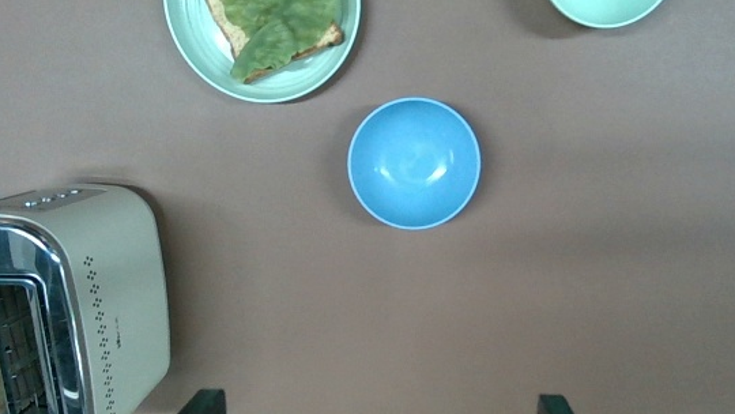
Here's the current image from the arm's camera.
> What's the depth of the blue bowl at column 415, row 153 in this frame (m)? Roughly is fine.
0.58 m
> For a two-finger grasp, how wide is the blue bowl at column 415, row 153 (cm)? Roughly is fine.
14 cm
